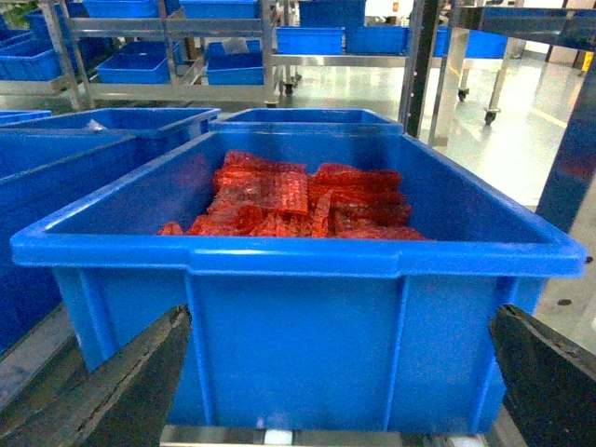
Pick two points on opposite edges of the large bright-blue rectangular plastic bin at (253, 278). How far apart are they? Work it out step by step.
True span: about 30.4 cm
Edge pixels: (54, 272), (542, 287)
Span in the image = sqrt((542 - 54)^2 + (287 - 272)^2) = 488 px
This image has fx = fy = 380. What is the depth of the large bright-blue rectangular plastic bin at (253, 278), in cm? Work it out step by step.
Distance from the camera = focal length * true span / span in the image = 380 * 30.4 / 488 = 23.7 cm
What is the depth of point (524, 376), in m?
0.088
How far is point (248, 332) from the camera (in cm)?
24.7
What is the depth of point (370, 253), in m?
0.210
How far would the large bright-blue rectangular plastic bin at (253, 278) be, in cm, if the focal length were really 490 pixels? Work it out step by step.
Distance from the camera = focal length * true span / span in the image = 490 * 30.4 / 488 = 30.5 cm
